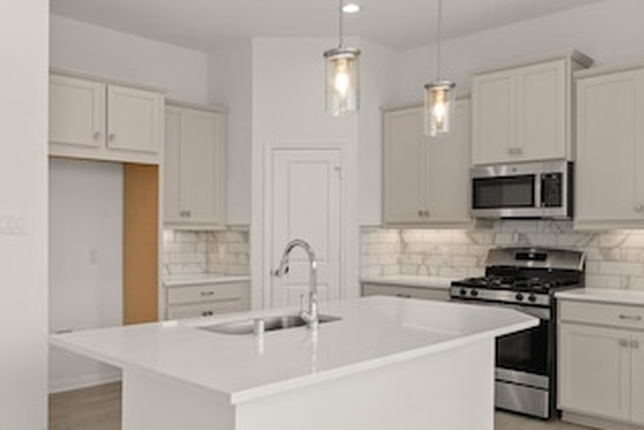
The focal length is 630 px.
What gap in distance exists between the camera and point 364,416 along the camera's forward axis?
254 centimetres

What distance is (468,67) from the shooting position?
5.55m

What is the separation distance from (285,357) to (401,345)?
0.49 meters

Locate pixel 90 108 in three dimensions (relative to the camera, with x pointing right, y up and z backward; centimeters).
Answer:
(-170, 77, -449)

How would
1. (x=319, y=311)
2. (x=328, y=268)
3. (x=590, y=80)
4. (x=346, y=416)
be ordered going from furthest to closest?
(x=328, y=268), (x=590, y=80), (x=319, y=311), (x=346, y=416)

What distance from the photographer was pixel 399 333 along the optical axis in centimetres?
265

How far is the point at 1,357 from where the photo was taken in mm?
3350

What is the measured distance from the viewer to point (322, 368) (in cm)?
198

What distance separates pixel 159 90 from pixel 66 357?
2.28 meters

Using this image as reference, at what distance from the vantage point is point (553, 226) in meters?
5.02

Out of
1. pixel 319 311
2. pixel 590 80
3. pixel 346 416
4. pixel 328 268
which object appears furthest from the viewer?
pixel 328 268

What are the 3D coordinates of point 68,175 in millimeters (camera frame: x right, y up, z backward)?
(-2079, 321, -4992)

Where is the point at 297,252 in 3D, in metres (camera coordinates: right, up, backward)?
(-0.22, -0.33, -5.40)

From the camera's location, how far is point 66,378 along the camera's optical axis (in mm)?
4885

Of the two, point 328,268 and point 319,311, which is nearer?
point 319,311

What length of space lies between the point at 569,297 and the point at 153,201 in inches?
124

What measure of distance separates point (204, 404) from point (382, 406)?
842mm

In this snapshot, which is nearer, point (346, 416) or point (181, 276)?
point (346, 416)

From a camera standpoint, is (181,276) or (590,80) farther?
(181,276)

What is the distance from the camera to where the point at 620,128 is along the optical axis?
4440 millimetres

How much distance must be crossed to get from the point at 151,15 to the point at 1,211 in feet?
7.23

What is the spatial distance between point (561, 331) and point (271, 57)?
3174 mm

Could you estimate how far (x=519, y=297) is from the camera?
4527 millimetres
